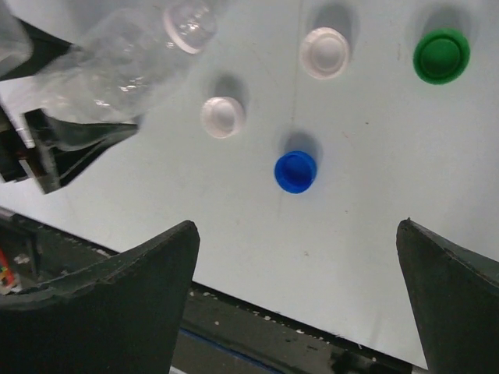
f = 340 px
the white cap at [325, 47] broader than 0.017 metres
yes
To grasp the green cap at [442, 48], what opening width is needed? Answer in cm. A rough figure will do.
To fit around the green cap at [442, 48], the fingers should spread 3 centimetres.
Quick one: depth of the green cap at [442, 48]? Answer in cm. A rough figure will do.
Looking through the camera, the green cap at [442, 48] is about 19 centimetres away.
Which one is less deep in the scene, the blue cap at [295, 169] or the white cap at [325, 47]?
Between the blue cap at [295, 169] and the white cap at [325, 47], the one that comes first in depth is the white cap.
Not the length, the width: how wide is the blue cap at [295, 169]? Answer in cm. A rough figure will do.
The true width of the blue cap at [295, 169] is 3 centimetres.
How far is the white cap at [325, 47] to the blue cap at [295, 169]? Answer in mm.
The distance from the white cap at [325, 47] to the blue cap at [295, 169] is 88 millimetres.
